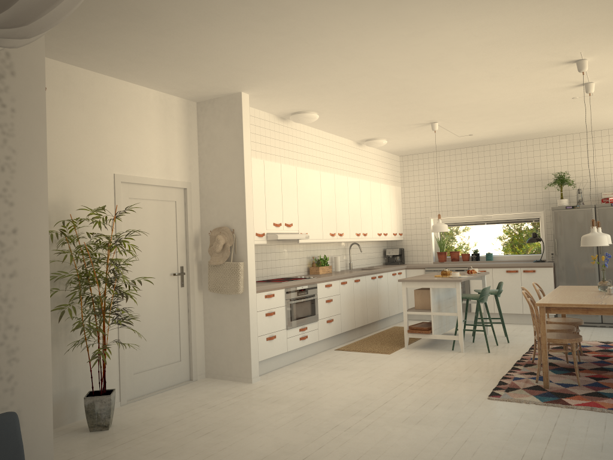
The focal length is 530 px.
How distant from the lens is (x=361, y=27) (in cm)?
386

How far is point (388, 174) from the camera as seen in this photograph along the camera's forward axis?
30.3 ft

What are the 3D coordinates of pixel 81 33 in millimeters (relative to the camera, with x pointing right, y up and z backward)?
(-1596, 1369, -3769)

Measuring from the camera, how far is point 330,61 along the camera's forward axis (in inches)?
179

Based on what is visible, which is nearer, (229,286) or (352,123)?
(229,286)

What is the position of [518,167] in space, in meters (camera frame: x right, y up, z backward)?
(3.44, 0.95, -8.64)

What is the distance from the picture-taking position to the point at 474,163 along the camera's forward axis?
9002mm

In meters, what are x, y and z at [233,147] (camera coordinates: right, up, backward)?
(-0.74, 0.80, -5.38)

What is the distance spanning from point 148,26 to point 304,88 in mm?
1948

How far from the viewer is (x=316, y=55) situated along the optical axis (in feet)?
14.4

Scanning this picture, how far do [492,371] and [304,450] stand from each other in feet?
8.62

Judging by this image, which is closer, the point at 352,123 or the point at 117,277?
the point at 117,277

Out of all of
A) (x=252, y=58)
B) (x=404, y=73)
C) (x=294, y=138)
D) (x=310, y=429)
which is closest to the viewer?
(x=310, y=429)

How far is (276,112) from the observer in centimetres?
619

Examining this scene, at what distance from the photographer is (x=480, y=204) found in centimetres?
895

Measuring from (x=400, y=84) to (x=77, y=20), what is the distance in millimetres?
3032

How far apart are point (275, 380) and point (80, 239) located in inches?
90.5

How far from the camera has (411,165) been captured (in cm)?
959

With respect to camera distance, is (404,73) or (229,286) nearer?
(404,73)

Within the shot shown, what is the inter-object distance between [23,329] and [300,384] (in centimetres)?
334

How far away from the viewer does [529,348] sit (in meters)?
6.35

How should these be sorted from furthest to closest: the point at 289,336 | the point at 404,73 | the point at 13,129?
the point at 289,336, the point at 404,73, the point at 13,129

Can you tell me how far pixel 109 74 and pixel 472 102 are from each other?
12.9 feet
